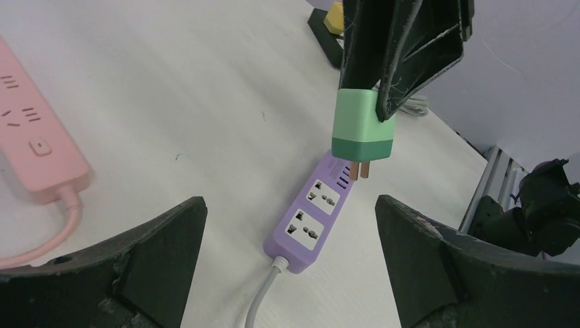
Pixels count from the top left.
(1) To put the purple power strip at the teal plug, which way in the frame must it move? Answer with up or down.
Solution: up
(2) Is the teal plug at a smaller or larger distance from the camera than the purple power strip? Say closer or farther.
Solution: closer
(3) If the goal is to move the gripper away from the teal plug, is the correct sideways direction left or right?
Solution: left
